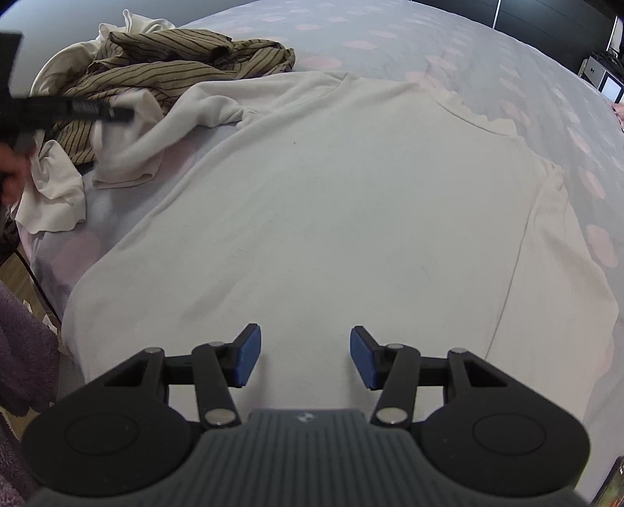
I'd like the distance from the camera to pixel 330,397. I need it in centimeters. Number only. 17.3
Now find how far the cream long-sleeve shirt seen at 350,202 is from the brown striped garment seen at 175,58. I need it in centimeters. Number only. 32.8
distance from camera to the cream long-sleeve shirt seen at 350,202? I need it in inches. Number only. 9.7
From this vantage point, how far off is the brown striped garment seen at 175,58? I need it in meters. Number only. 0.305
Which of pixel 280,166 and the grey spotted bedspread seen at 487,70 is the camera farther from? grey spotted bedspread seen at 487,70
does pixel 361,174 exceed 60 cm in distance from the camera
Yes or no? no
